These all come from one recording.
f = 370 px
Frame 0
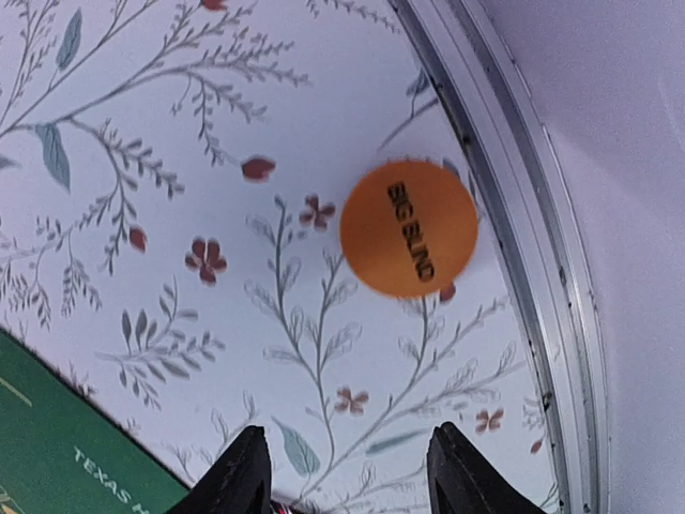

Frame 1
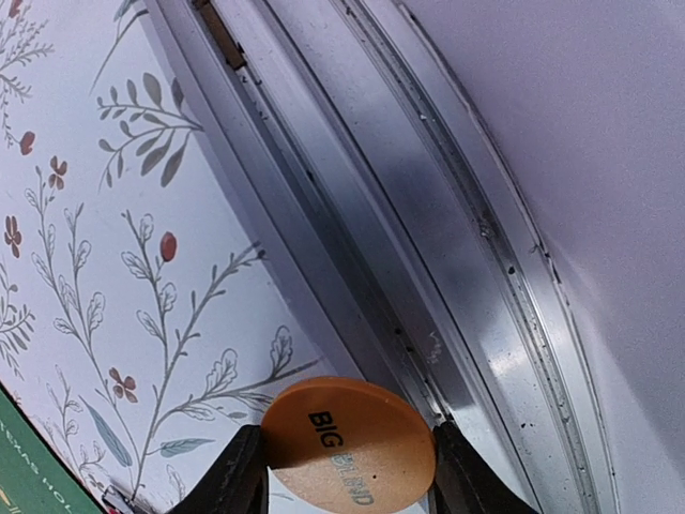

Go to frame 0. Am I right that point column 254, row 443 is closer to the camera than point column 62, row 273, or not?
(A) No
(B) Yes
B
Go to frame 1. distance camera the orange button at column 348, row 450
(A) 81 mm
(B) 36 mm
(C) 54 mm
A
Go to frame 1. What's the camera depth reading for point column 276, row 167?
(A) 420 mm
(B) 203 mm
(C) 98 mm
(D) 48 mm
C
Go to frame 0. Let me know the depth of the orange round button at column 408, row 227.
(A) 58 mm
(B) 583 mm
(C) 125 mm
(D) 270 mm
C
